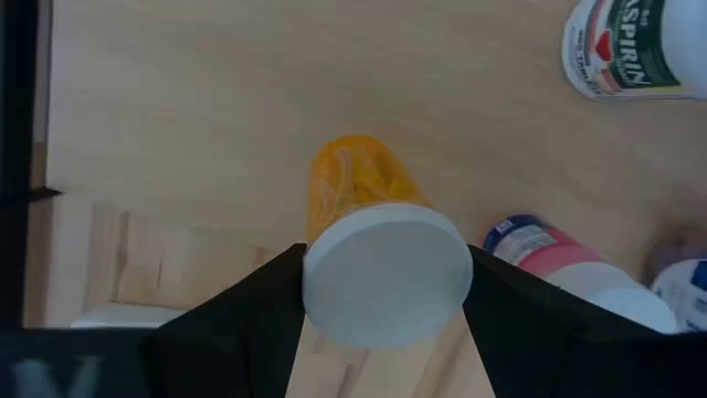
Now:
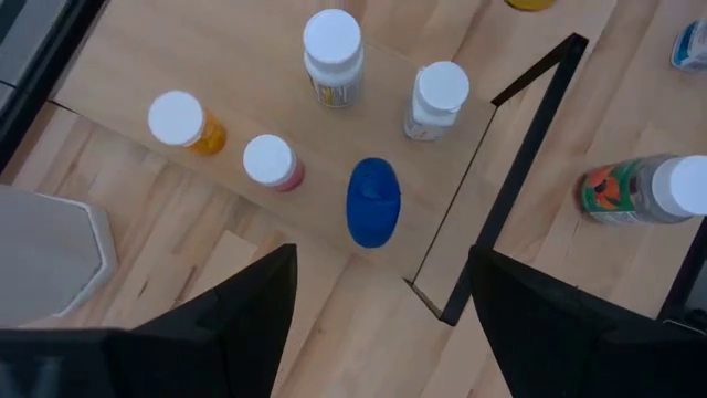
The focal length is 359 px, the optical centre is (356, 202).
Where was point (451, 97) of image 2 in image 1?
out of view
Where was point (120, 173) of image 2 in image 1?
[197, 255]
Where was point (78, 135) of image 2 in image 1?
[109, 208]
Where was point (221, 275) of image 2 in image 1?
[392, 370]
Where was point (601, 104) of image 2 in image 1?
out of view
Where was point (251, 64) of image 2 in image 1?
[411, 29]
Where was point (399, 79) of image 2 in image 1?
out of view
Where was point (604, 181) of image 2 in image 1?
out of view
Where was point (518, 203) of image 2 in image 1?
out of view
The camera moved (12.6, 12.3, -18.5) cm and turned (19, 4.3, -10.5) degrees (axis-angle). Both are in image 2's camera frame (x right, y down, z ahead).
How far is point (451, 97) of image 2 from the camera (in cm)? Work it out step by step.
Same point in image 1: out of view, so can't triangulate
Estimated depth ≈ 27.4 cm
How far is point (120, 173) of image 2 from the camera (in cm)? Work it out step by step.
Same point in image 1: (197, 255)
Lens distortion: small
Corrected for the turn = (197, 255) rotated by (-19, -4.3, 10.5) degrees = (125, 353)
Disparity in y = 353 - 173 = 180 px
Pixels from centre = 353 - 202 = 151 px
Depth = (focal length * move down - pixels from centre * move ahead) / disparity = (359 * 12.3 - 151 * (-18.5)) / 180 = (4415.7 - (-2793.5)) / 180 = 7209.2 / 180 = 40.1 cm
